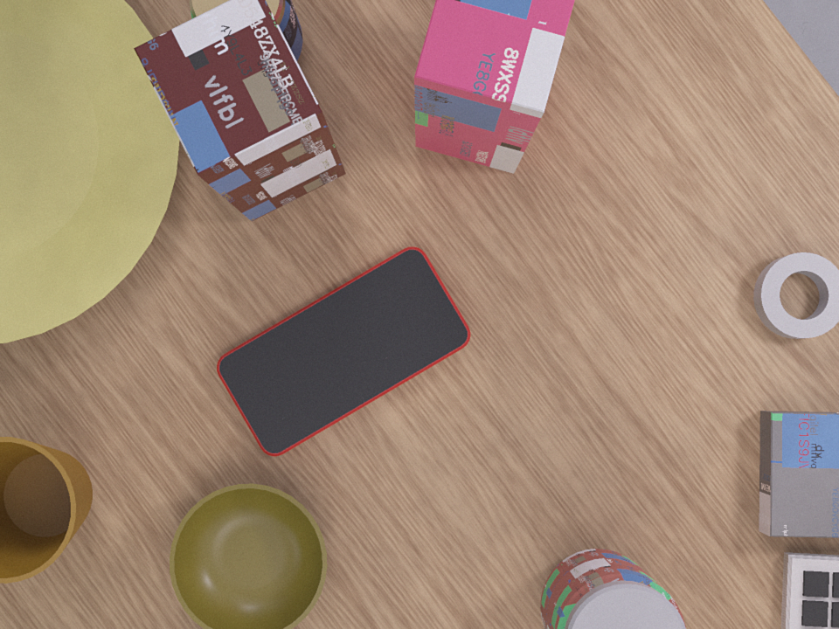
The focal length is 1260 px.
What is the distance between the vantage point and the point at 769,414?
80.8cm

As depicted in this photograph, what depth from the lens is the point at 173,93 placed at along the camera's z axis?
632mm

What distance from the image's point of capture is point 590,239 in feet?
2.74

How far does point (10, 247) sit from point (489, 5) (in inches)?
14.95

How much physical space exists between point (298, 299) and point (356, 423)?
0.09 metres

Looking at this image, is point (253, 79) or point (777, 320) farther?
point (777, 320)

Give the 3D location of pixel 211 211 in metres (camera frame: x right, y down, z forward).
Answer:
(-0.139, -0.068, 0.836)

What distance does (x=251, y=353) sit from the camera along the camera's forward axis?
2.703 feet

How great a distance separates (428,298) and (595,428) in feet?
0.46

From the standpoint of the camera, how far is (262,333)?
32.48 inches

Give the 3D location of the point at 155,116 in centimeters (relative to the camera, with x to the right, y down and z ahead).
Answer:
(-17.3, -13.0, 82.2)

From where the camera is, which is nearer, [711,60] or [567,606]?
[567,606]

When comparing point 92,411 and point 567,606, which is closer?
point 567,606

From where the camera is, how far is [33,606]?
2.708 ft

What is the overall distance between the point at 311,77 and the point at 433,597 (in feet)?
1.16

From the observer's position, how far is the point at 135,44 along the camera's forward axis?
2.699 feet

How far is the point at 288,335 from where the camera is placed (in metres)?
0.82

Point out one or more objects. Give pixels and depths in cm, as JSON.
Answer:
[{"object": "phone", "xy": [343, 351], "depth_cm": 82.4}, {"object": "cup", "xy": [38, 506], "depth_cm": 82.4}]
